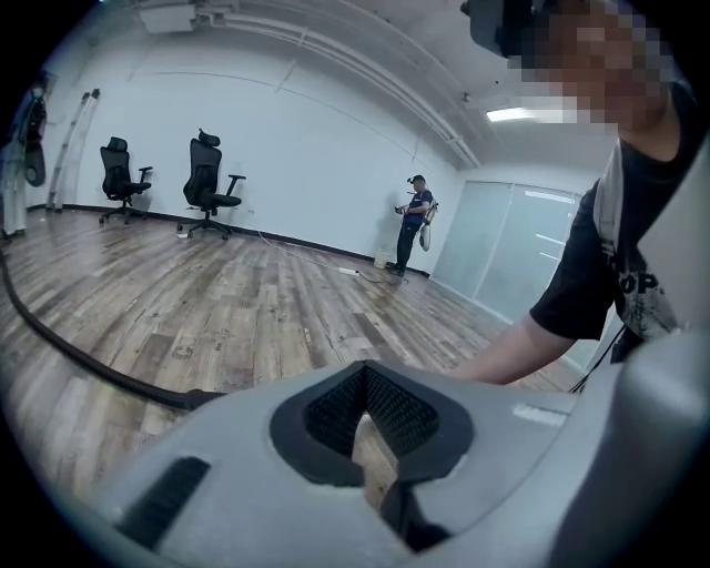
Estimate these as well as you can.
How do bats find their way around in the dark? Many bats use echolocation, making high-pitched calls and listening for the echoes.
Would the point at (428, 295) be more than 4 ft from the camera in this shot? yes
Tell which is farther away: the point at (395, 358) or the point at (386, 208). point at (386, 208)
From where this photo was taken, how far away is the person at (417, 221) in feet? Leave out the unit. 7.8
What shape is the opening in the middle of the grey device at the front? It is roughly a teardrop or diamond shape, pointed at the top and edged in black.
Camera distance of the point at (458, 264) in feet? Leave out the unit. 10.3
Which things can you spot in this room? There are two office chairs, two people, a frosted glass partition, a power strip with a cord on the wood-look floor, a ceiling light and a grey device up close.
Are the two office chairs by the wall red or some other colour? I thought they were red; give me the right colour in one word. Black
